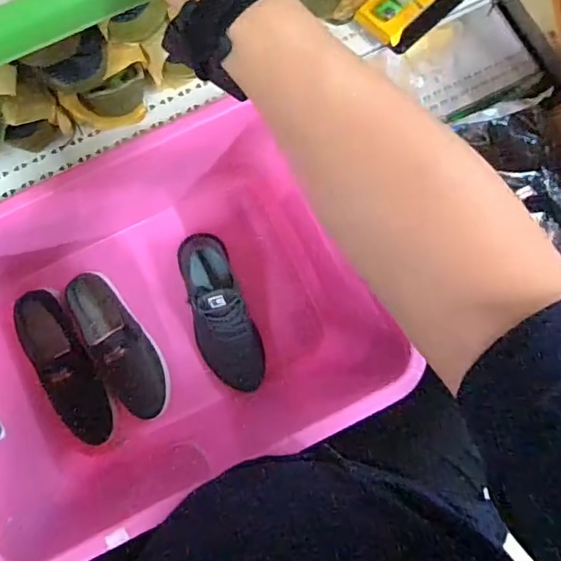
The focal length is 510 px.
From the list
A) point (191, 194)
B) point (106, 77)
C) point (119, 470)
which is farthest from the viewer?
point (191, 194)

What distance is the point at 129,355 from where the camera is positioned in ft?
2.507

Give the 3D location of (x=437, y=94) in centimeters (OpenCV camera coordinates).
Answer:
(31.0, -38.7, 107.9)

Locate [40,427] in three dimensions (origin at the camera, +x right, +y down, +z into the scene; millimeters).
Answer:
(-349, 209, 703)

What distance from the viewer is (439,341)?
29.6 cm

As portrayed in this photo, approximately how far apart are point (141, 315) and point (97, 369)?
109 mm

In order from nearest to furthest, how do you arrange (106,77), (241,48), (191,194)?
(241,48) < (106,77) < (191,194)

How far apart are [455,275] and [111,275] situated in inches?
26.44

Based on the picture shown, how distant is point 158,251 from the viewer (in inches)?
33.63

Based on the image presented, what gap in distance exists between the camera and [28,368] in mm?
744

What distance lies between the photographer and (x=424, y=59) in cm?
106.1

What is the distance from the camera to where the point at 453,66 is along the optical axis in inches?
41.83

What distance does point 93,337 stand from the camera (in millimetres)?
781

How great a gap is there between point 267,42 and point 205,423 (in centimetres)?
68.2

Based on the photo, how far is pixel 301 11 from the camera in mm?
267

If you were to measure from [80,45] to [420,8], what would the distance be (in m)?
0.421

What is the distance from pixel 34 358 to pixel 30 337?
0.112 feet

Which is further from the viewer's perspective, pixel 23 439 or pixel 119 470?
pixel 119 470

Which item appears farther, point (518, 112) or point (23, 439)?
point (518, 112)

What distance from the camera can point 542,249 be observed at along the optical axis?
0.283m

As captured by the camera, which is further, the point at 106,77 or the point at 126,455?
the point at 126,455

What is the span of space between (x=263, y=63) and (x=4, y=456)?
578mm

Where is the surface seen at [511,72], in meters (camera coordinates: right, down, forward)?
(0.467, -0.440, 1.117)
